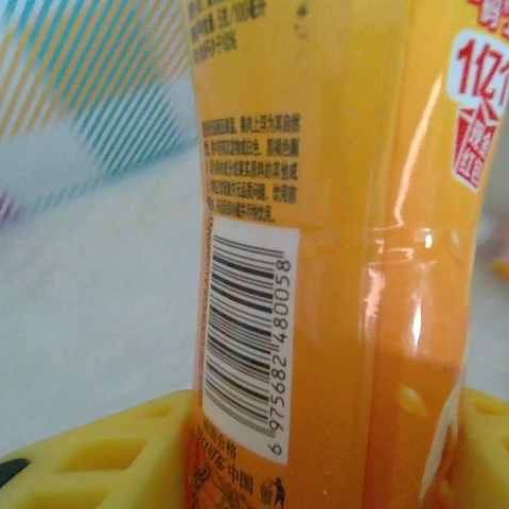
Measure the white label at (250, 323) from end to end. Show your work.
Physical span ≈ 3.3 cm
Opposite edges: (244, 446), (255, 224)
Span in the image = √((255 − 244)² + (446 − 224)²) = 222 px
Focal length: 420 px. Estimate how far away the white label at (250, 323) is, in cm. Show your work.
Distance from the camera = focal length × physical span ÷ span in the image = 420 × 3.3 ÷ 222 = 6.2 cm
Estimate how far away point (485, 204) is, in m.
0.454
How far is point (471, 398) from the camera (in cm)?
8.3
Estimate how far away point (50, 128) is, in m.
0.357
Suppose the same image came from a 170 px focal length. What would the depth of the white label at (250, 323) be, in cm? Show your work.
Distance from the camera = focal length × physical span ÷ span in the image = 170 × 3.3 ÷ 222 = 2.5 cm
